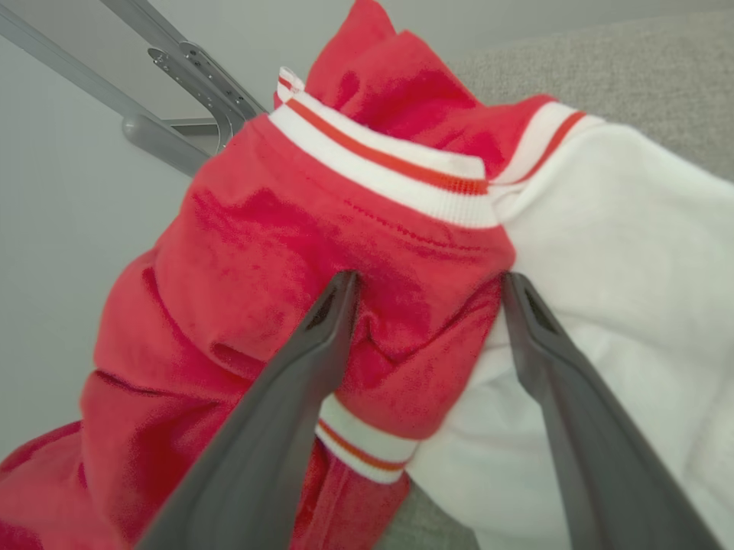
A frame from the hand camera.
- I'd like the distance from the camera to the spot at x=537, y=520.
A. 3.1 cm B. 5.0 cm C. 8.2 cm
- C. 8.2 cm
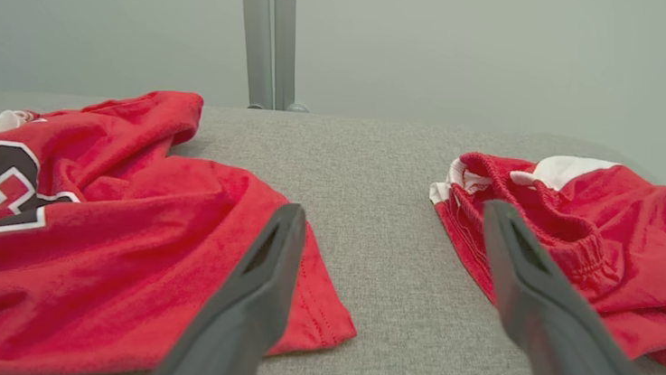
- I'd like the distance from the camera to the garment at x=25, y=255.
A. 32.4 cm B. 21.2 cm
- B. 21.2 cm
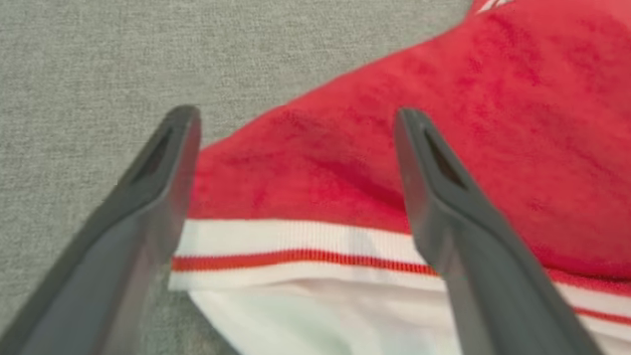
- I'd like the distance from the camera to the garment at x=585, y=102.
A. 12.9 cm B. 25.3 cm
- A. 12.9 cm
